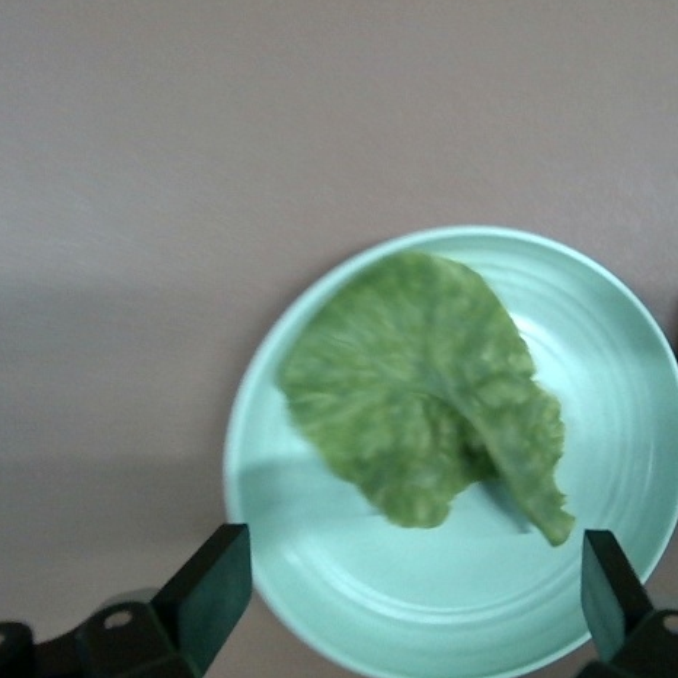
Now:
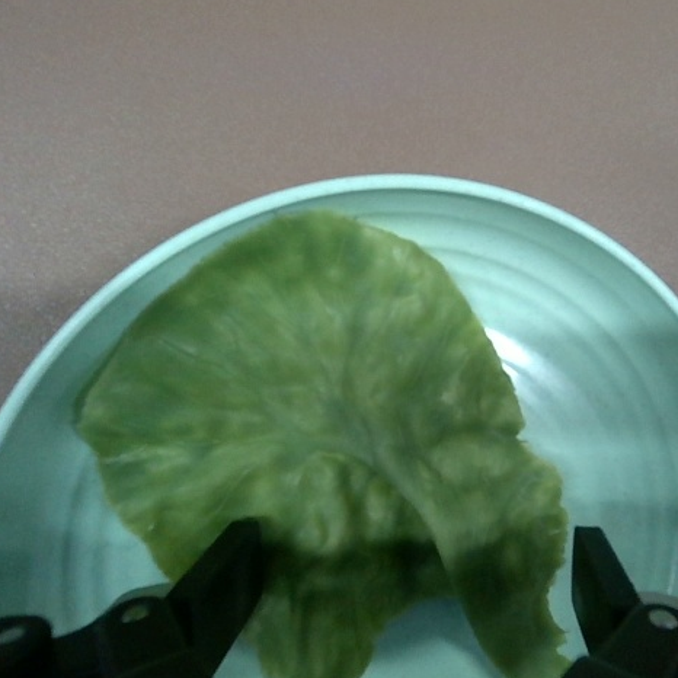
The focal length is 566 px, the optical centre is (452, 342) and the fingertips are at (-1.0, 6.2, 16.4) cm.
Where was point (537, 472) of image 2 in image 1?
[544, 400]
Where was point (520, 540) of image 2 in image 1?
[535, 441]
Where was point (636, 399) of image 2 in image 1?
[608, 352]
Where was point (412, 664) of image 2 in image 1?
[474, 518]
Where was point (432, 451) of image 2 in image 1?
[479, 390]
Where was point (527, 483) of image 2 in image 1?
[538, 407]
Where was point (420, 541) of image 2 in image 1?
[474, 443]
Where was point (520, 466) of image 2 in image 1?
[533, 396]
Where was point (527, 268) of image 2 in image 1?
[534, 273]
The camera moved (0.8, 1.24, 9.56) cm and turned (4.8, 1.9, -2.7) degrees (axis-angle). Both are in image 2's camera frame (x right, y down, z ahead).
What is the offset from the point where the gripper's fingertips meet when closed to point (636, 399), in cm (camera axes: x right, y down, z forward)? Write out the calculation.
Match in image 1: (608, 352)
Lens distortion: small
With the camera's turn undone = (608, 352) rotated by (-4.8, -1.9, 2.7) degrees = (587, 406)
Parallax in x = 587 - 636 = -49 px
Pixels from centre = 587 - 452 = 135 px
Depth = (focal length * move right - pixels from centre * move ahead) / parallax = (566 * 0.8 - 135 * 9.56) / (-49) = (452.8 - 1290.6) / (-49) = -837.8 / (-49) = 17.1 cm
Right of the camera = (x - centre x) * depth / focal length = (636 - 452) * 17.1 / 566 = 5.6 cm
Down from the camera = (y - centre y) * depth / focal length = (399 - 342) * 17.1 / 566 = 1.7 cm
Offset = (right, down, depth) - fingertips = (5.6, 1.7, 17.1) - (-1.0, 6.2, 16.4) = (6.6, -4.5, 0.7) cm
If I closed now, would that point be between the fingertips? no
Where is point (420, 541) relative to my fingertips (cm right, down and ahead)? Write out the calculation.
Match in image 1: (474, 443)
Lens distortion: small
With the camera's turn undone = (474, 443) rotated by (-4.8, -1.9, 2.7) degrees = (449, 493)
Parallax in y = 493 - 541 = -48 px
Pixels from centre = 493 - 342 = 151 px
Depth = (focal length * move down - pixels from centre * move ahead) / parallax = (566 * 1.24 - 151 * 9.56) / (-48) = (701.84 - 1443.56) / (-48) = -741.72 / (-48) = 15.5 cm
Right of the camera = (x - centre x) * depth / focal length = (420 - 452) * 15.5 / 566 = -0.9 cm
Down from the camera = (y - centre y) * depth / focal length = (541 - 342) * 15.5 / 566 = 5.4 cm
Offset = (right, down, depth) - fingertips = (-0.9, 5.4, 15.5) - (-1.0, 6.2, 16.4) = (0.1, -0.8, -0.9) cm
If I closed now, would that point be between the fingertips? yes
